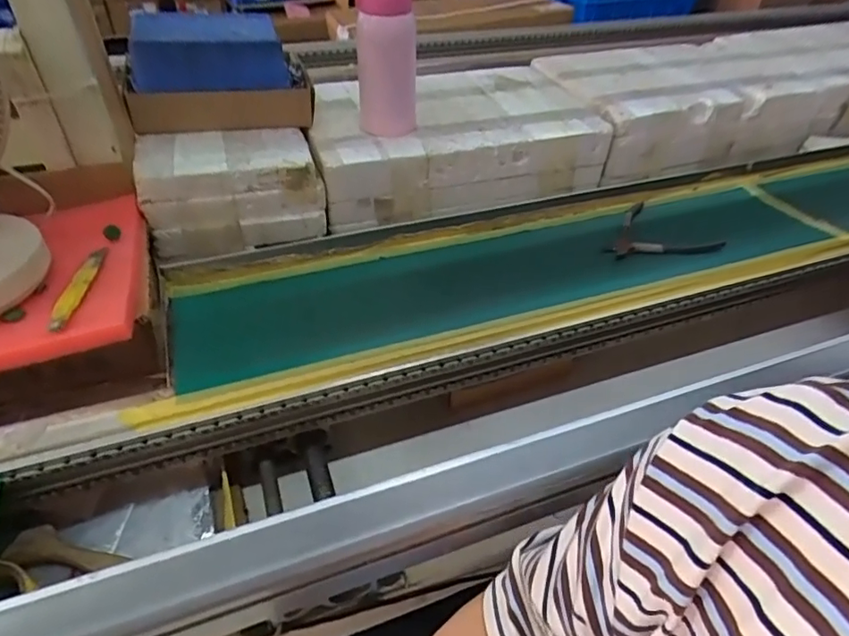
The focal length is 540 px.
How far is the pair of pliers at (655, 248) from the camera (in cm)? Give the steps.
Opposite edges: (632, 205), (720, 249)
Actual size across the line of sight ≈ 12.4 cm
Size in the image = √((720 - 632)² + (249 - 205)²) = 98 px
Depth = focal length · actual size / size in the image = 540 · 12.4 / 98 = 68.3 cm
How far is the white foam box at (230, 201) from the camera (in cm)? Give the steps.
Opposite edges: (137, 198), (325, 188)
Actual size across the line of sight ≈ 24.9 cm
Size in the image = √((325 - 137)² + (198 - 188)²) = 188 px
Depth = focal length · actual size / size in the image = 540 · 24.9 / 188 = 71.5 cm
